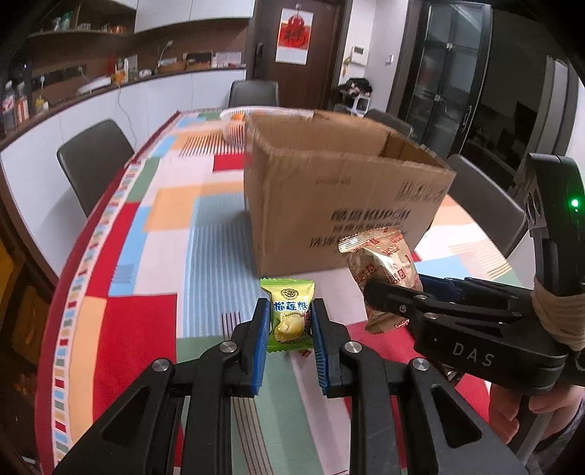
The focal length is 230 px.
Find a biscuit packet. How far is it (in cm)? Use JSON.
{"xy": [291, 296], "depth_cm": 12.2}
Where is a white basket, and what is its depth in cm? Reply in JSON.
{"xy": [234, 129], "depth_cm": 50.5}
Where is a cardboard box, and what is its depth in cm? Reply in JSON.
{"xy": [328, 177], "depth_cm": 17.6}
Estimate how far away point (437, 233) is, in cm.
37.8
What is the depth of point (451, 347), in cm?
7.4
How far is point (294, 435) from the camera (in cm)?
14.3
